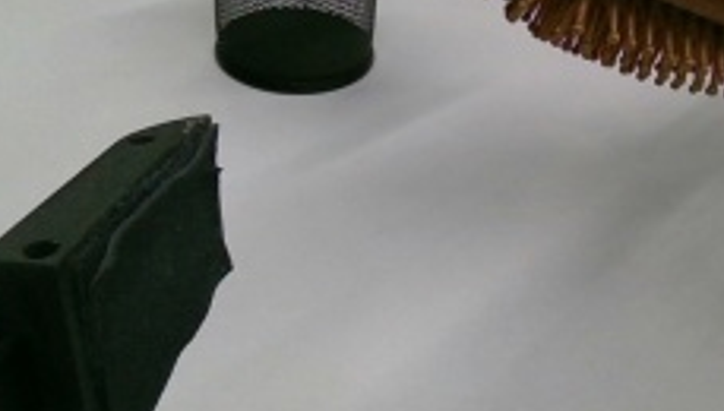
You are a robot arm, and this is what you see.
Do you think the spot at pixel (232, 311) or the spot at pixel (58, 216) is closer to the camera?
The spot at pixel (58, 216)

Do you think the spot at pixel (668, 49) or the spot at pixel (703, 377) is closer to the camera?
The spot at pixel (668, 49)

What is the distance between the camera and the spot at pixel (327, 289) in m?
About 0.246 m

